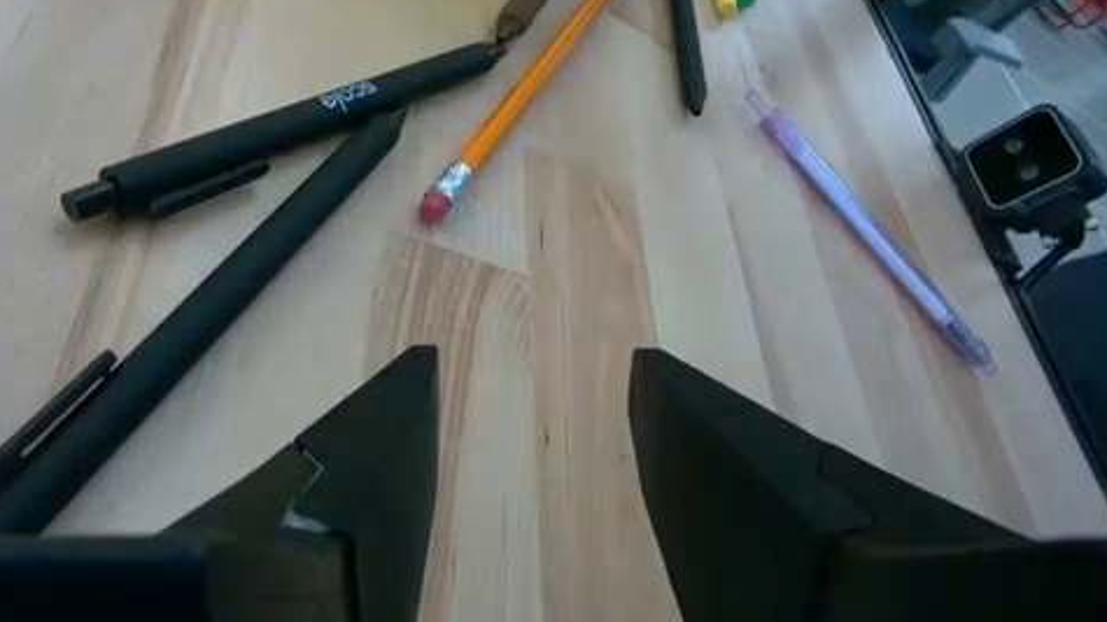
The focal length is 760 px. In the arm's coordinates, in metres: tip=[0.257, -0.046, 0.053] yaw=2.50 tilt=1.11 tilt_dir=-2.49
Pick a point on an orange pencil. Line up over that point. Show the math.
Orange pencil: at (443, 194)
Going straight down, the gripper lands at: (374, 511)
Gap right in the image ≈ 0.008 m
Gap up in the image ≈ 0.081 m
Image right, in the arm's axes = (cos(yaw), sin(yaw)) = (cos(2.50), sin(2.50)) = (-0.801, 0.598)
Image up, in the arm's axes = (-sin(yaw), cos(yaw)) = (-0.598, -0.801)
Move = gap right × image right + gap up × image up = 0.008 × (-0.801, 0.598) + 0.081 × (-0.598, -0.801) = (-0.055, -0.060) m
Goal = tip + move = (0.257, -0.046) + (-0.055, -0.060) = (0.202, -0.106) m
Length of the move = √((-0.055)² + (-0.060)²) = 0.081 m
Lined up to begin with (within 0.02 m)? 0.081 ≥ 0.02, so no
